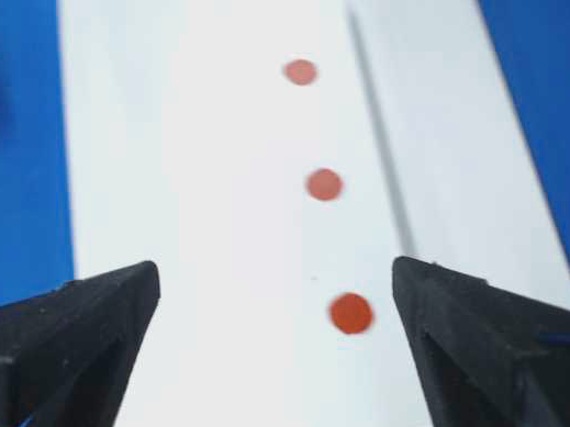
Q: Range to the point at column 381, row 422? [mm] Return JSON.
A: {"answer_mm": 269}
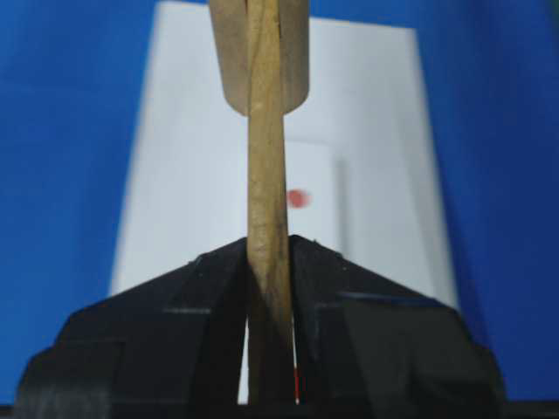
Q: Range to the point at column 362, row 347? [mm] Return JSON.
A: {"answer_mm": 72}
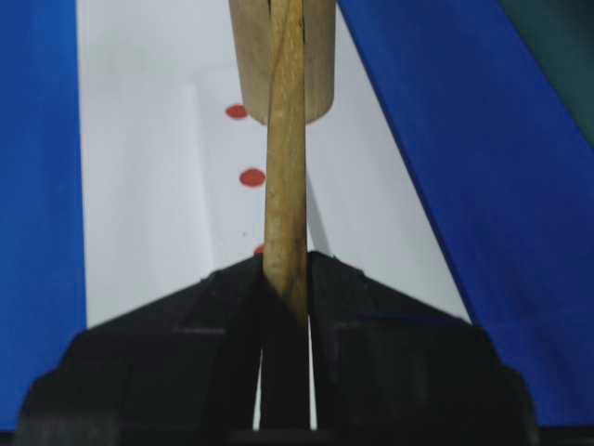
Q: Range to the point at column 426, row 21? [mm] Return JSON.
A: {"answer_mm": 492}
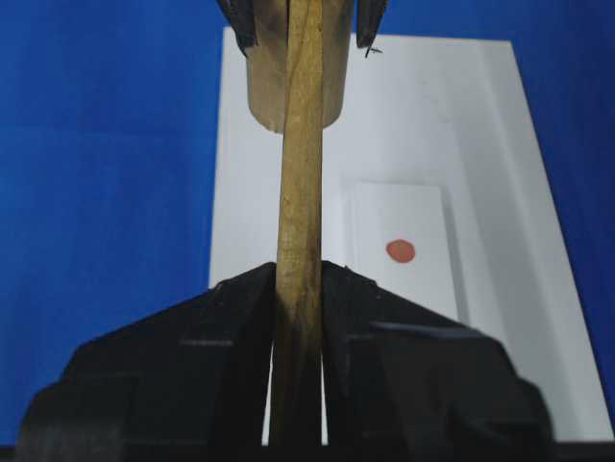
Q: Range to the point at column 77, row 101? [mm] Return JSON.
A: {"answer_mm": 407}
